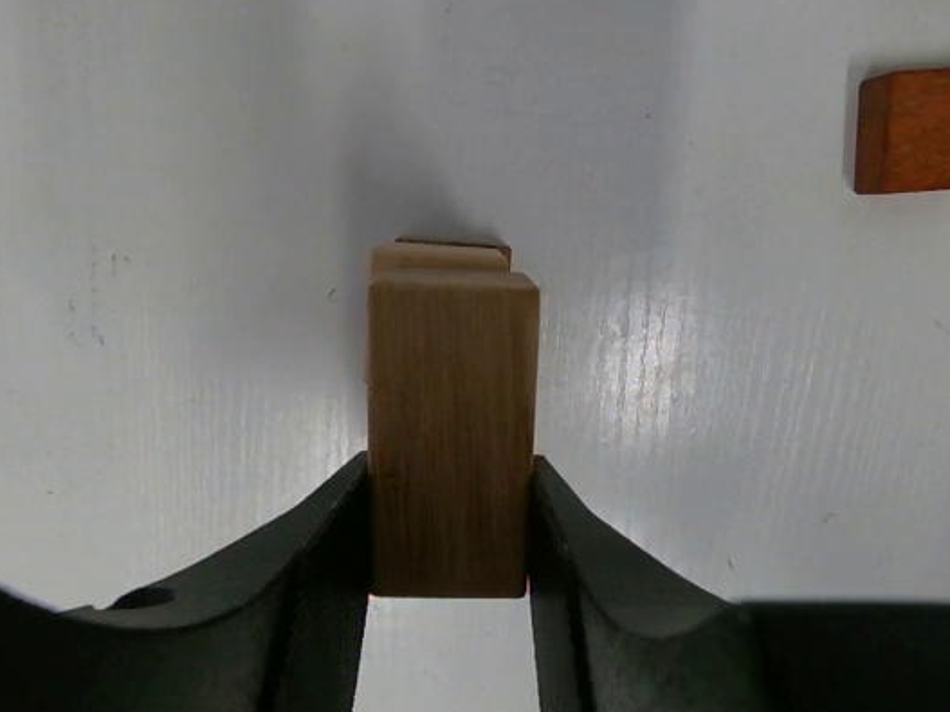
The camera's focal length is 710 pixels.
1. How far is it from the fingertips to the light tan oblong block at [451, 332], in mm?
39 mm
